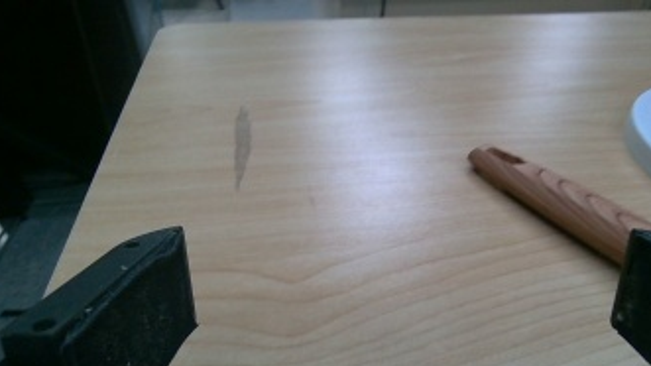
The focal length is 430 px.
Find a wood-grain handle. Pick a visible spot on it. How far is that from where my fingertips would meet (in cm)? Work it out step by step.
Where the fingertips would meet: at (396, 243), depth ≈ 11.2 cm
Wood-grain handle: at (577, 209), depth ≈ 18.4 cm
Ahead = object depth - fingertip depth = 18.4 - 11.2 = 7.2 cm
Right of the fingertips ≈ 8.5 cm
Down from the fingertips ≈ -1.4 cm
Total distance = sqrt(ahead^2 + right^2 + down^2) = sqrt(7.2^2 + 8.5^2 + (-1.4)^2) = 11.2 cm
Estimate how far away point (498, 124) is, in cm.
27.0
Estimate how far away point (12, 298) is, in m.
0.965
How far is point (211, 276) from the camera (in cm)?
16.8
